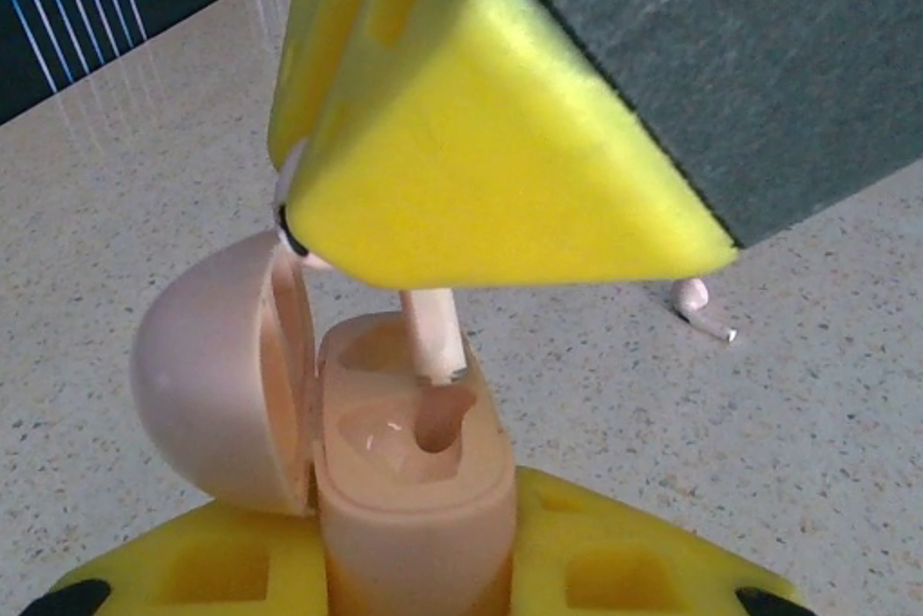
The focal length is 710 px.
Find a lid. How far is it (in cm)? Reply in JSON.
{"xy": [223, 350], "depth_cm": 6.3}
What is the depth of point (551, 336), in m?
0.299
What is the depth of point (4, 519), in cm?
25.3
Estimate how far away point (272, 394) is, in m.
0.064
